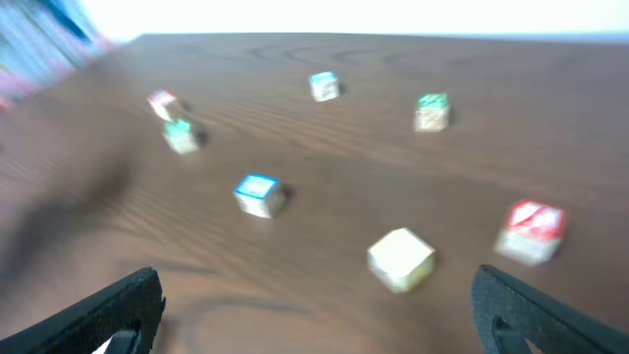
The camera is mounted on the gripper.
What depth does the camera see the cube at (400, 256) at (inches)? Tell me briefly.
The cube at (400, 256) lies at roughly 9.3 in from the camera.
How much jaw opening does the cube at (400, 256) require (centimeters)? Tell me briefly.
Side to side, the width of the cube at (400, 256) is about 4.4 cm.
